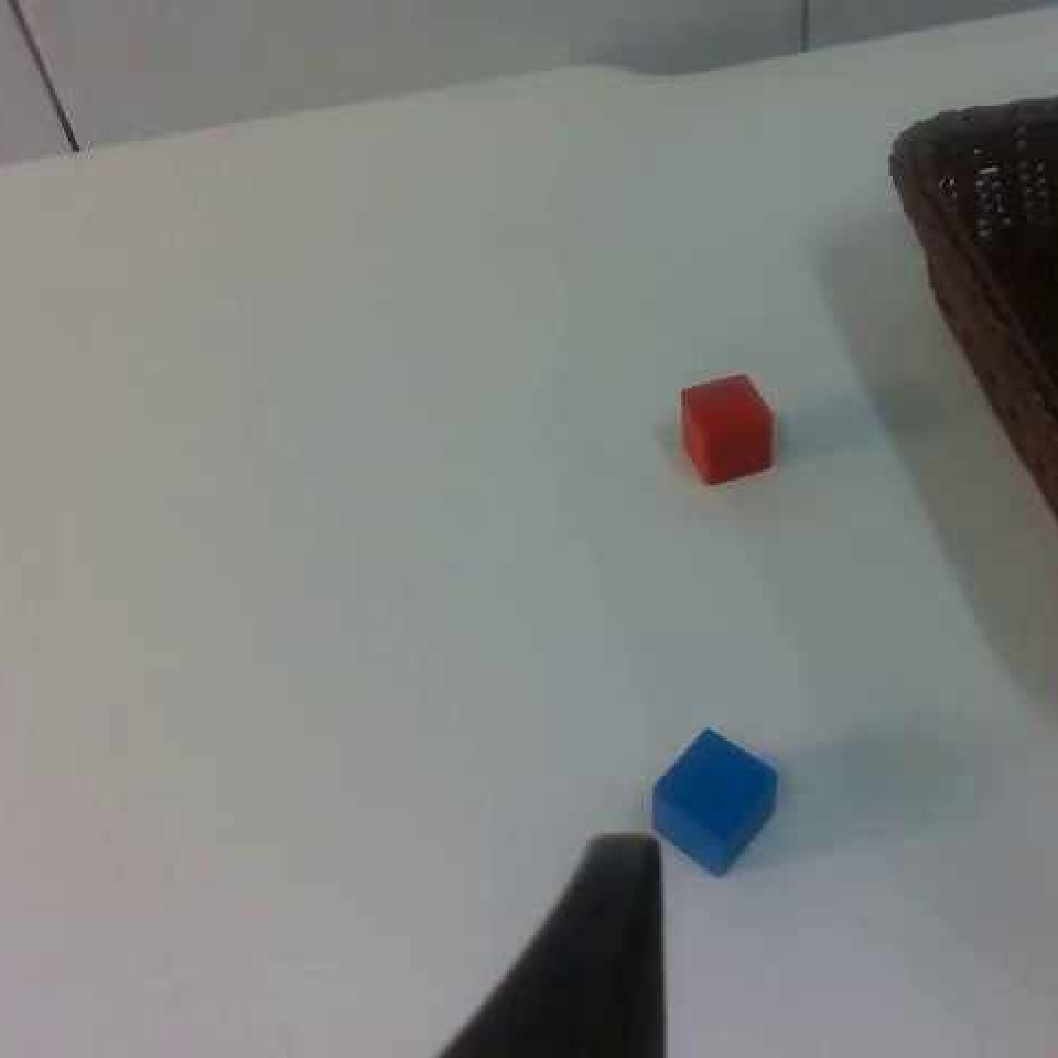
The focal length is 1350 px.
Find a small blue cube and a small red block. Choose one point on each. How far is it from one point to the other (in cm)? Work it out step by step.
Small blue cube: pixel (715, 799), depth ≈ 42.0 cm
Small red block: pixel (728, 424), depth ≈ 52.7 cm
Offset across the image ≈ 12.7 cm
Depth offset = 52.7 - 42.0 = 10.7 cm
Total distance = √(offset across the image² + depth offset²) = √(12.7² + 10.7²) = 16.6 cm
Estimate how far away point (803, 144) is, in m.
0.700
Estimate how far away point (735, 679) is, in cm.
48.1
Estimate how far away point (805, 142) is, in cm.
70.1
